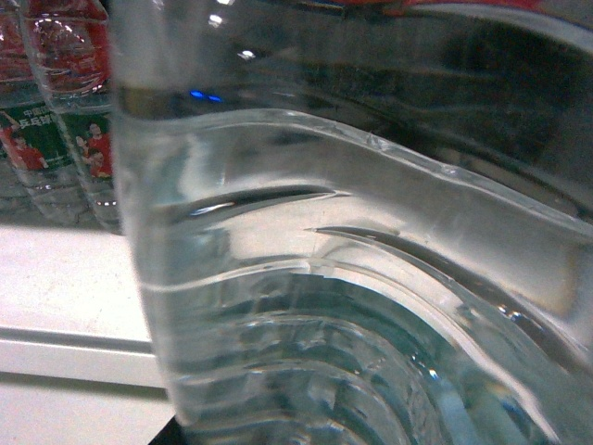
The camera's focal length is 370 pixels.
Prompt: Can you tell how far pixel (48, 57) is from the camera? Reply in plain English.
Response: Looks like 220 millimetres.

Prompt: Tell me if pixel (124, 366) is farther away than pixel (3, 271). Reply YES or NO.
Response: NO

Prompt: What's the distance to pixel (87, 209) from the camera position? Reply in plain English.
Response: I'd estimate 337 millimetres.

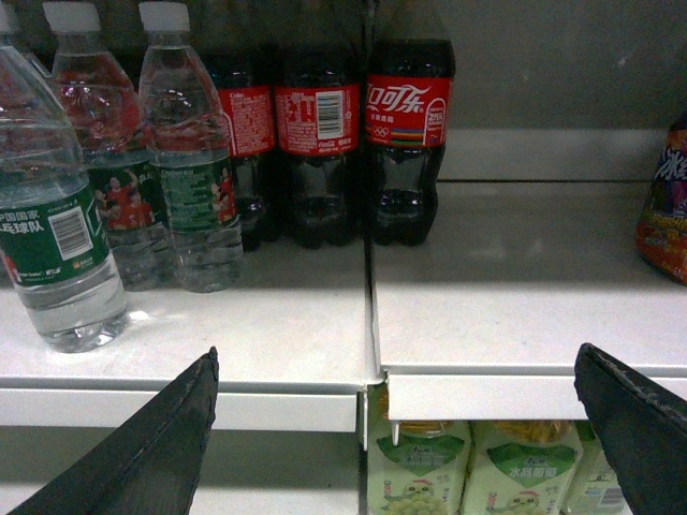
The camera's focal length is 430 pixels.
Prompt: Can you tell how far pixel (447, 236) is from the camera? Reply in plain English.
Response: Looks like 459 millimetres.

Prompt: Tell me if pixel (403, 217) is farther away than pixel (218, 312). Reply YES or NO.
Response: YES

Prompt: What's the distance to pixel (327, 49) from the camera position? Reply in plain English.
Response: I'd estimate 362 millimetres.

